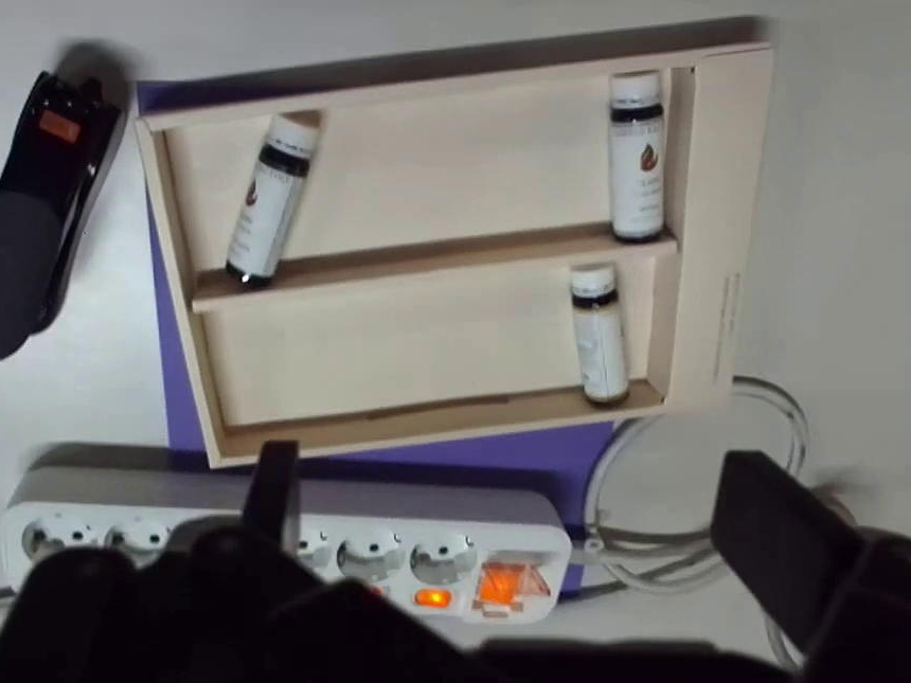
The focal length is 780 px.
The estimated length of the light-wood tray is 285 mm.
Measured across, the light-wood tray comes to 190 mm.
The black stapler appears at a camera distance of 332 mm.
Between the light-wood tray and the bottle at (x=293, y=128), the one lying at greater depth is the light-wood tray.
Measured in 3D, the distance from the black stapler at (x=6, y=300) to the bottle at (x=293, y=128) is 146 mm.
